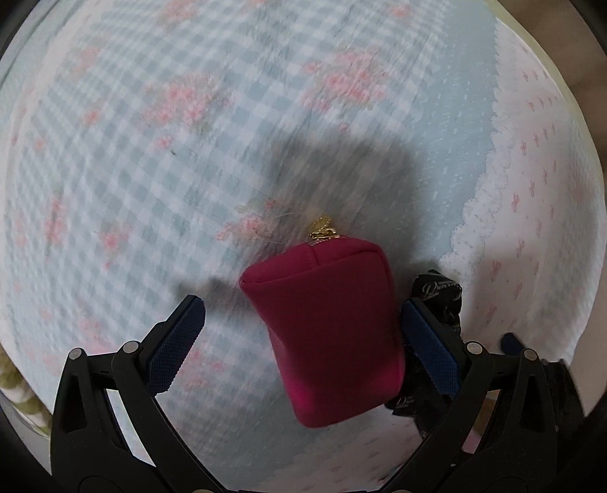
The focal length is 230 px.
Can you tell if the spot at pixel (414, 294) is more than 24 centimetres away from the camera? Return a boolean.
False
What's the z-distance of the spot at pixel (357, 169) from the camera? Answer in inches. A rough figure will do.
Its depth is about 5 inches.
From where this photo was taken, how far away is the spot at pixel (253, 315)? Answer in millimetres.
Roughly 119 millimetres from the viewpoint.
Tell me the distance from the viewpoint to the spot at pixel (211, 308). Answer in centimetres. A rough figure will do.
It's about 12 centimetres away.
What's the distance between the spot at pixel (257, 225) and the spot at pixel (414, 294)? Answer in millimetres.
Straight line: 91 millimetres.
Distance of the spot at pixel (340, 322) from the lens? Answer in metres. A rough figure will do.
It's about 0.09 metres away.
